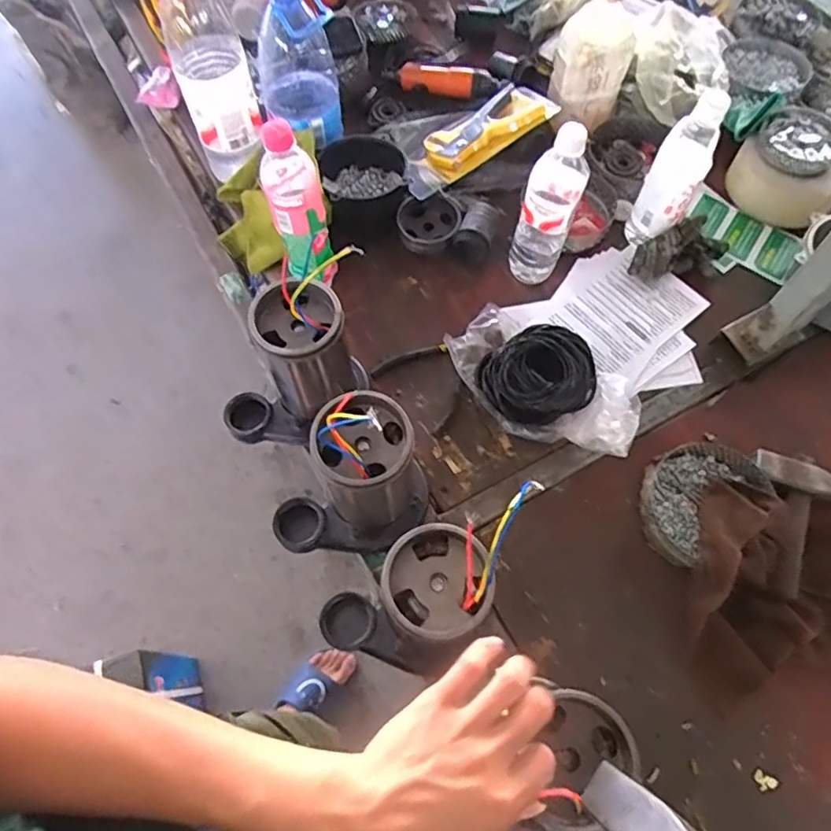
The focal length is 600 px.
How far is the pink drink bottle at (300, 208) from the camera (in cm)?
70.7
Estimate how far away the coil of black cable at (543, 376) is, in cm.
72.1
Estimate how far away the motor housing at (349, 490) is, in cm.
59.9
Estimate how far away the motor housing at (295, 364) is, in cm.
63.7
